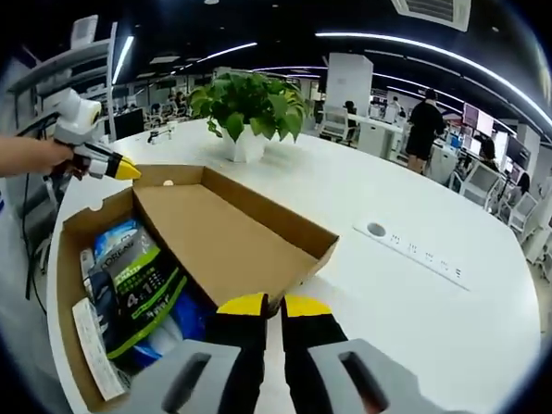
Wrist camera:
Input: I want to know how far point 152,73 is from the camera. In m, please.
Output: 4.425 m
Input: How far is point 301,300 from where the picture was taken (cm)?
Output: 9.7 cm
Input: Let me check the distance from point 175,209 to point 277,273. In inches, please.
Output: 6.7 in
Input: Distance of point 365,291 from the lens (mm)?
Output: 235 mm
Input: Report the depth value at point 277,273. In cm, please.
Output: 19.1 cm
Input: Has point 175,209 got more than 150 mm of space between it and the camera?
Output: Yes
